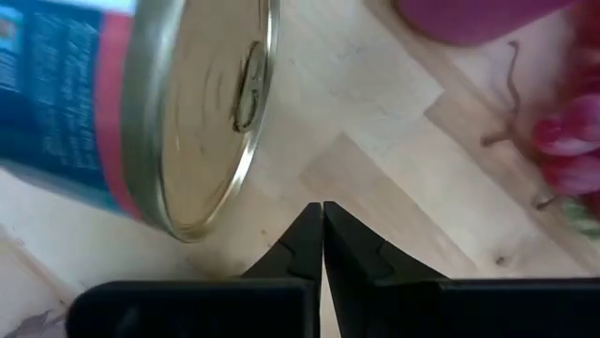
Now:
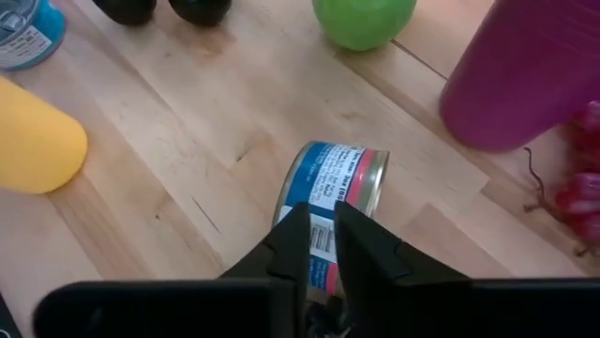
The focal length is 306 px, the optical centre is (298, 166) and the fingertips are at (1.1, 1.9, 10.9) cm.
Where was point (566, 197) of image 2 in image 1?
[554, 132]
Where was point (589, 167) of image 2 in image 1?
[596, 79]
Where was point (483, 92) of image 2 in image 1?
out of view
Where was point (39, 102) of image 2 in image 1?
out of view
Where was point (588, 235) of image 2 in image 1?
[564, 186]
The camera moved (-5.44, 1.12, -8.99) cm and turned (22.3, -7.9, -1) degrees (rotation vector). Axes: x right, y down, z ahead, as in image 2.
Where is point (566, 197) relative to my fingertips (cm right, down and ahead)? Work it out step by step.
Same point in image 1: (554, 132)
Lens distortion: small
Corrected for the turn = (554, 132) rotated by (-22.3, 7.9, 1) degrees = (648, 264)
Shift in x = 648 − 566 = 82 px
Pixels from centre = 648 − 298 = 350 px
Depth = (focal length × move right − pixels from centre × move ahead) ÷ shift = (306 × (-5.44) − 350 × (-8.99)) ÷ 82 = (-1664.64 − (-3146.5)) ÷ 82 = 1481.86 ÷ 82 = 18.1 cm
Right of the camera ≈ 16.1 cm
Down from the camera ≈ 1.9 cm
From the fingertips = (right, down, depth) − fingertips = (16.1, 1.9, 18.1) − (1.1, 1.9, 10.9) = (15.0, 0.0, 7.2) cm
Between the fingers? no
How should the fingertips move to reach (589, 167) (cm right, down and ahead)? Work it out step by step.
Same point in image 1: (596, 79)
Lens distortion: small
Corrected for the turn = (596, 79) rotated by (-22.3, 7.9, 1) degrees = (679, 203)
Shift in x = 679 − 589 = 90 px
Pixels from centre = 679 − 298 = 381 px
Depth = (focal length × move right − pixels from centre × move ahead) ÷ shift = (306 × (-5.44) − 381 × (-8.99)) ÷ 90 = (-1664.64 − (-3425.19)) ÷ 90 = 1760.55 ÷ 90 = 19.6 cm
Right of the camera ≈ 18.9 cm
Down from the camera ≈ 0.1 cm
From the fingertips = (right, down, depth) − fingertips = (18.9, 0.1, 19.6) − (1.1, 1.9, 10.9) = (17.8, -1.8, 8.7) cm
Between the fingers? no
